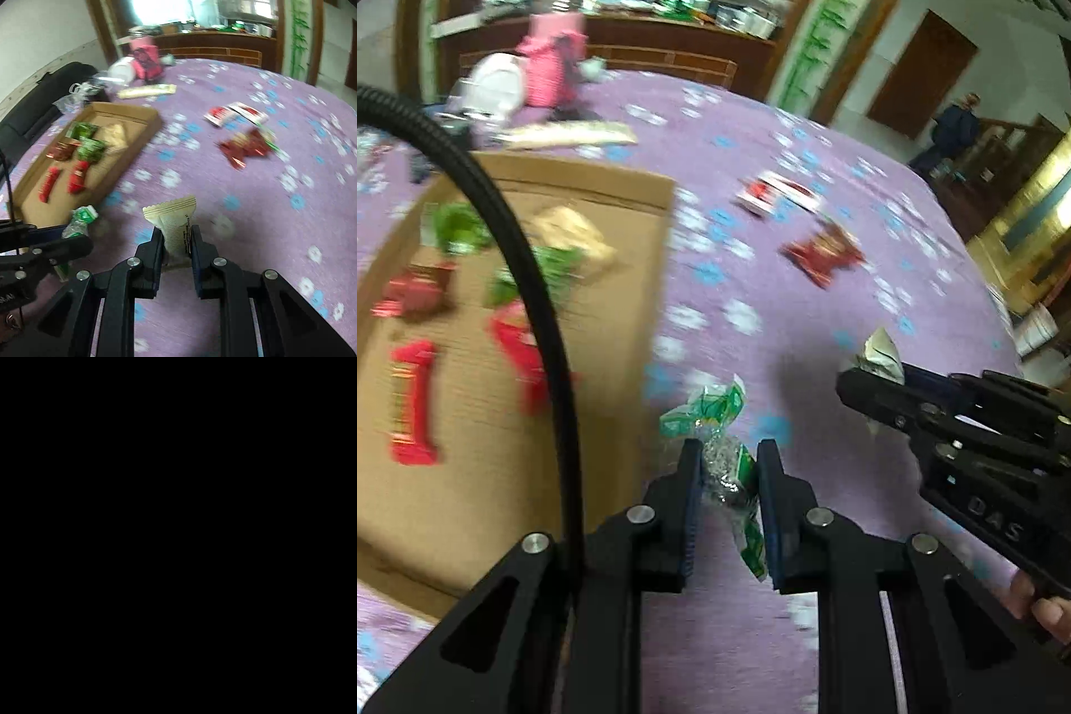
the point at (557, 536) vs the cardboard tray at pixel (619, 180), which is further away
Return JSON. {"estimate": "cardboard tray at pixel (619, 180)"}
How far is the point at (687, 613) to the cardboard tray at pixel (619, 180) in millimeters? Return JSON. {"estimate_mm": 286}
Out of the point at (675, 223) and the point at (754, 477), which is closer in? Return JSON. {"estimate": "point at (754, 477)"}
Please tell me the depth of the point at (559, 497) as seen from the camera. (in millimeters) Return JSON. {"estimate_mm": 147}
